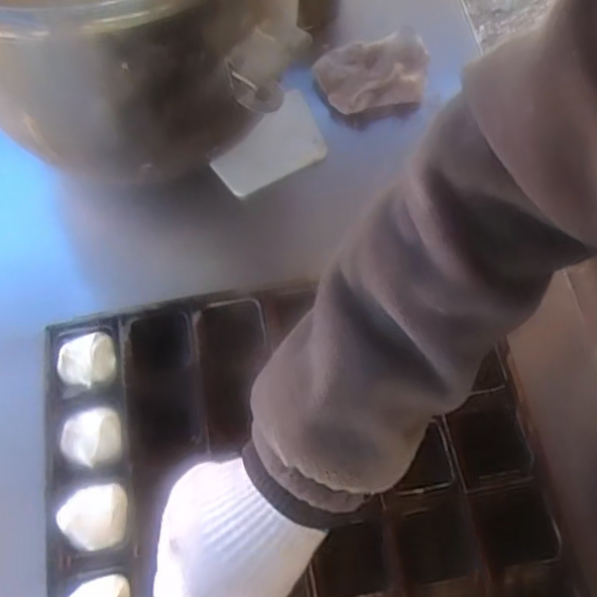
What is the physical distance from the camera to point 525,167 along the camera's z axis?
31.9 centimetres

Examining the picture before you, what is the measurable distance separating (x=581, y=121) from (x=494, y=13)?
2480 millimetres

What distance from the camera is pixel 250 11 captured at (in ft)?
1.520

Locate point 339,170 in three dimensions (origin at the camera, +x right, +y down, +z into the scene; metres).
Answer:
(0.041, -0.132, 0.680)

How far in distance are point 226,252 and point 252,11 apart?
30.6 centimetres

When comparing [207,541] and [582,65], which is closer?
[582,65]

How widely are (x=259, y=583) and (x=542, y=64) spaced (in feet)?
1.077

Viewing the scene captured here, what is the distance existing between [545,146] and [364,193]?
399 mm

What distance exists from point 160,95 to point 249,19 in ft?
0.286

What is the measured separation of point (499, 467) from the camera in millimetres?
542

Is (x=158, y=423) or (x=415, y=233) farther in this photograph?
(x=158, y=423)

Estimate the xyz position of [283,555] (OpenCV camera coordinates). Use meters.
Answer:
(-0.009, 0.152, 0.422)

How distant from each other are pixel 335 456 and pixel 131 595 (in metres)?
0.241

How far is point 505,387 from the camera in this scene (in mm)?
560

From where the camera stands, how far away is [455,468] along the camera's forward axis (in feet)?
1.783

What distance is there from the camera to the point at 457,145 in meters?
0.349

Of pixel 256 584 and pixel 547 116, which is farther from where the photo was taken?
pixel 256 584

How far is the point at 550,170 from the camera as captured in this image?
313mm

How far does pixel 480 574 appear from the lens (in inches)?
20.25

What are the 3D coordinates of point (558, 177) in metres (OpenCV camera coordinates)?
(0.121, -0.057, 0.312)

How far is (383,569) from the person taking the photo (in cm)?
51.9

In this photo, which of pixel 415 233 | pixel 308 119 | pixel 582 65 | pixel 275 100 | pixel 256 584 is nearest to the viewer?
pixel 582 65

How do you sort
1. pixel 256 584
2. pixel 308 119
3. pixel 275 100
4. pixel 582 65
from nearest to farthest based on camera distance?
1. pixel 582 65
2. pixel 256 584
3. pixel 275 100
4. pixel 308 119
